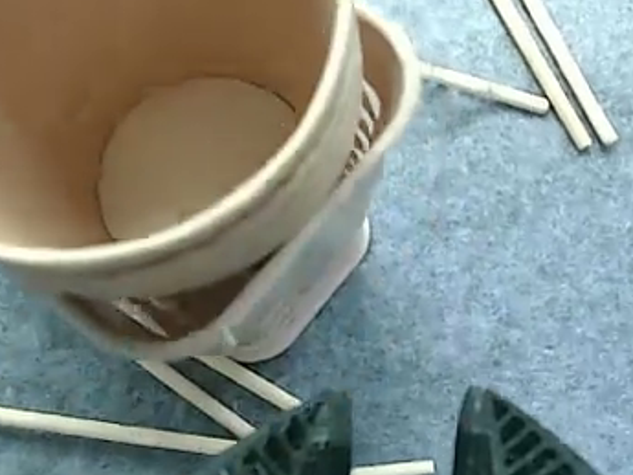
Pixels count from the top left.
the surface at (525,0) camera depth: 0.315 metres
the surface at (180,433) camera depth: 0.283 metres
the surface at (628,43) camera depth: 0.312 metres
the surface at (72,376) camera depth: 0.293 metres
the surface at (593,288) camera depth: 0.295 metres
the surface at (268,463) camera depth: 0.112 metres
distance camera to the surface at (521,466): 0.108 metres
